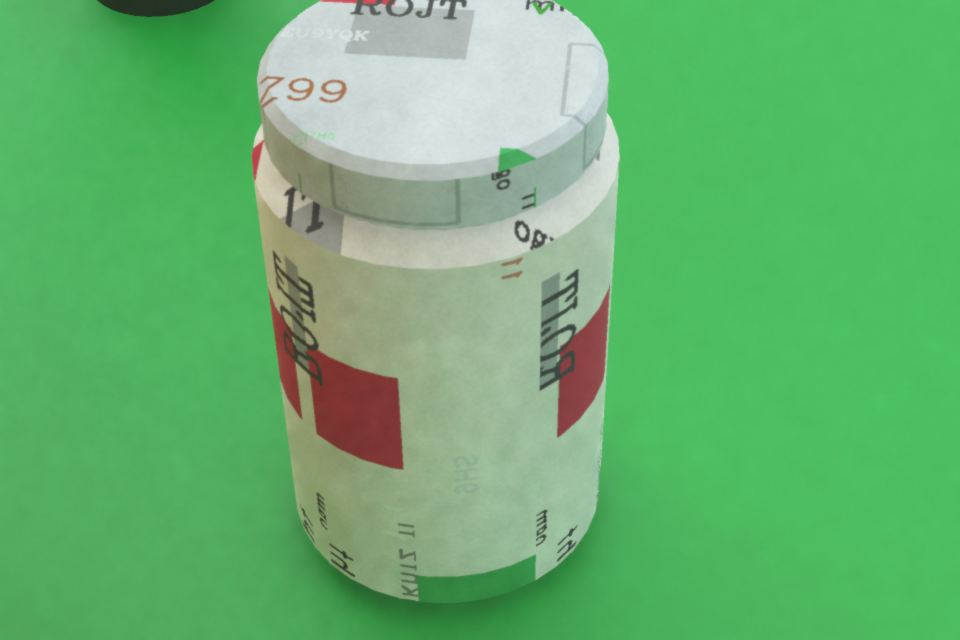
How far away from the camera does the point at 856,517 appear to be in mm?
390

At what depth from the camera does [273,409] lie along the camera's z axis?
417 mm

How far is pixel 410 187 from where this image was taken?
28.9 cm

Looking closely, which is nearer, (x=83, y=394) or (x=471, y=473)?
(x=471, y=473)

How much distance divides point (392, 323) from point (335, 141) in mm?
37

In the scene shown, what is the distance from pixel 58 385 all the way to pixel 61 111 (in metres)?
0.120

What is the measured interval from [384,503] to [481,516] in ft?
0.067

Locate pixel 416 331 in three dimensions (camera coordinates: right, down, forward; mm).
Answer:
(-12, 2, 309)

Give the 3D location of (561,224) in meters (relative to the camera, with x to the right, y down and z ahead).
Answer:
(0.015, -0.018, 0.304)

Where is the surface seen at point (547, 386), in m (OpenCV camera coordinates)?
(0.013, 0.013, 0.329)

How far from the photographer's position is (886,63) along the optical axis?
0.524m

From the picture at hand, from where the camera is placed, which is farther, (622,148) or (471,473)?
(622,148)

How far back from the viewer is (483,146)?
0.955 feet

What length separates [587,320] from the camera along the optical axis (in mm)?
328

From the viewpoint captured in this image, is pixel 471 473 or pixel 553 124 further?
pixel 471 473

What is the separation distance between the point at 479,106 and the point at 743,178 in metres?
0.198

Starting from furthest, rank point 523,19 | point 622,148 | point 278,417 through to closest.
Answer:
point 622,148
point 278,417
point 523,19

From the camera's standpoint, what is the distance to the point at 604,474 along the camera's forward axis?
1.314 feet

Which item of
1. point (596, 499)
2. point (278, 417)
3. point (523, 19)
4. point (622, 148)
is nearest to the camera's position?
point (523, 19)

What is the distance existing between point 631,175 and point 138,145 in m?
0.148

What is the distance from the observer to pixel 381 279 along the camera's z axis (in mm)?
301

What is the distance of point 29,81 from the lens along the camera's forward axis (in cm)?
52.2

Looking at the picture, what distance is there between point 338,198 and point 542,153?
0.037 metres
